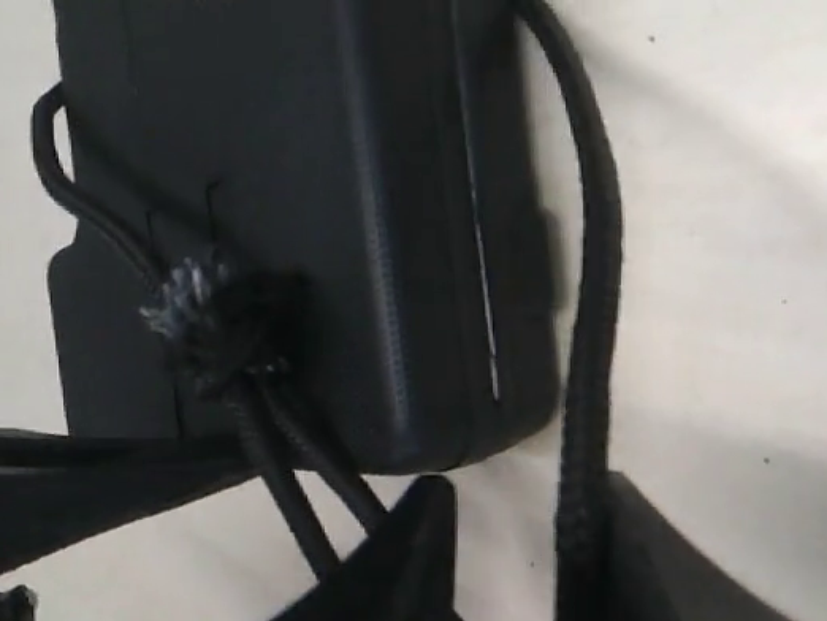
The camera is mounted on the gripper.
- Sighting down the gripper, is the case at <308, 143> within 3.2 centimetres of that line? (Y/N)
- N
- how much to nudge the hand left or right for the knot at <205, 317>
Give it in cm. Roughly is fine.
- From here, 7 centimetres left.
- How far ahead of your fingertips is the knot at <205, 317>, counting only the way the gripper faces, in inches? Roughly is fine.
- 3 inches or so.
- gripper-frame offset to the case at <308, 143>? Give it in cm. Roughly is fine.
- Go 5 centimetres left, 5 centimetres up and 9 centimetres forward.
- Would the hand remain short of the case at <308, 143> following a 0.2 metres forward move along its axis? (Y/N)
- N
